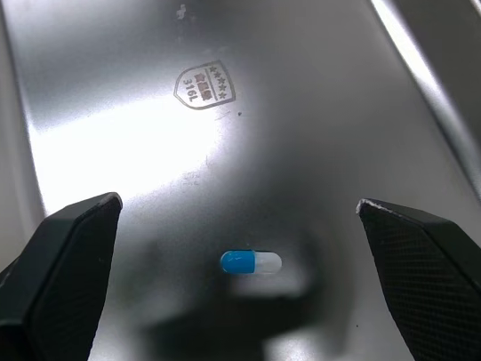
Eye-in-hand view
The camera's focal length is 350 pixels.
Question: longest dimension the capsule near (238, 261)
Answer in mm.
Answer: 21

